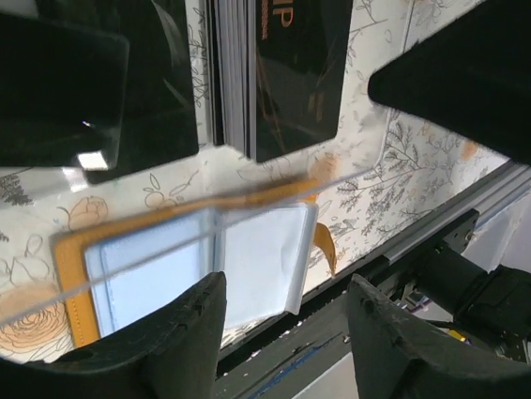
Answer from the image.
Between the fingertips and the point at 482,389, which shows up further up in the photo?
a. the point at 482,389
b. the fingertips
b
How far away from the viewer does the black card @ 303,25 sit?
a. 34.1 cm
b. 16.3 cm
b
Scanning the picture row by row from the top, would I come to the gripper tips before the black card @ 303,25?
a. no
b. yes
a
